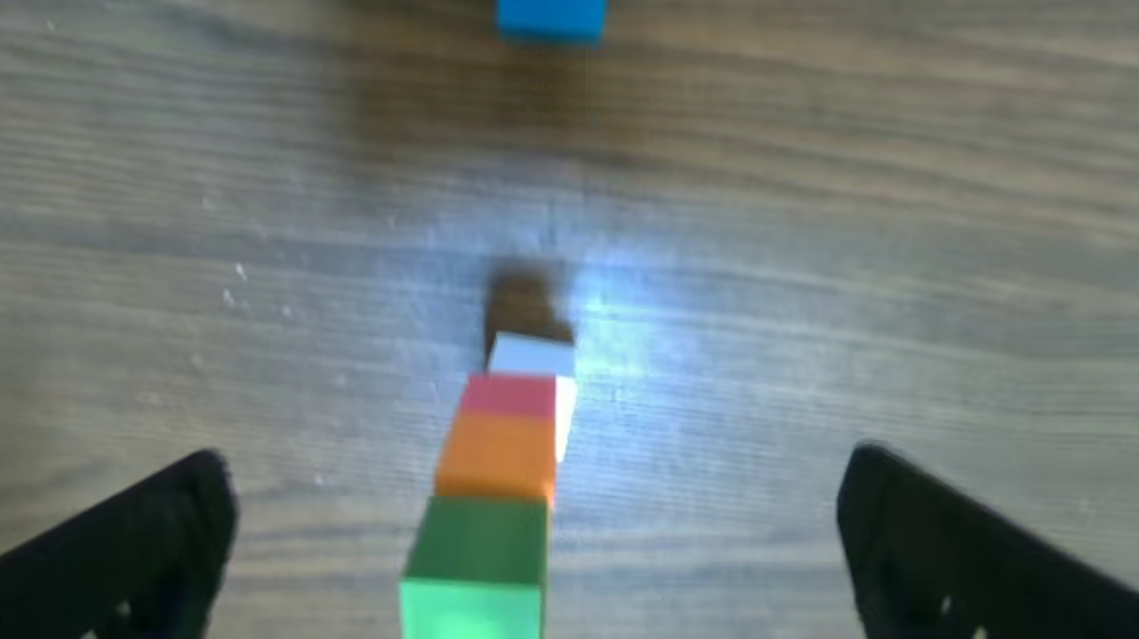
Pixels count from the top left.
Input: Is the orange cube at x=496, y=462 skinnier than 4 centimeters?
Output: Yes.
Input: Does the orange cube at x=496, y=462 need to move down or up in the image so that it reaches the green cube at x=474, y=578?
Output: Down.
